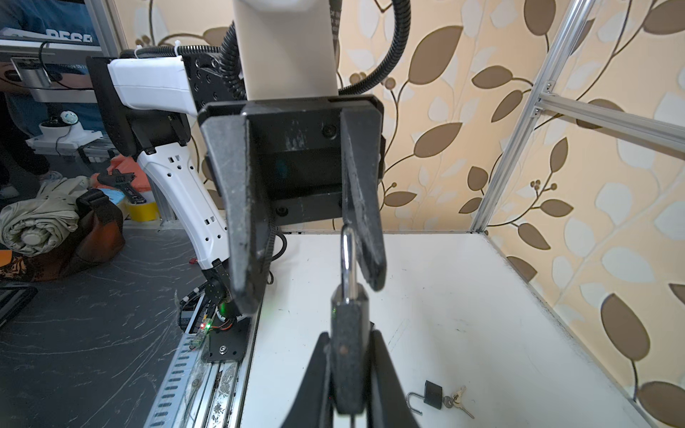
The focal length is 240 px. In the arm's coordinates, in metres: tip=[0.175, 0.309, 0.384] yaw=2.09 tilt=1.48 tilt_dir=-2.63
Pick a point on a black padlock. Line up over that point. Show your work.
Black padlock: pixel (348, 348)
Going straight down, the gripper lands at: (348, 345)
Gap right in the image ≈ -0.003 m
Gap up in the image ≈ -0.015 m
Image right, in the arm's axes = (cos(yaw), sin(yaw)) = (cos(2.09), sin(2.09)) = (-0.496, 0.868)
Image up, in the arm's axes = (-sin(yaw), cos(yaw)) = (-0.868, -0.496)
Move = gap right × image right + gap up × image up = -0.003 × (-0.496, 0.868) + (-0.015) × (-0.868, -0.496) = (0.015, 0.005) m
Target = tip + move = (0.175, 0.309) + (0.015, 0.005) = (0.190, 0.314) m
Distance to move = √(0.015² + 0.005²) = 0.016 m
Already lined up (within 0.02 m)? 0.016 < 0.02, so yes
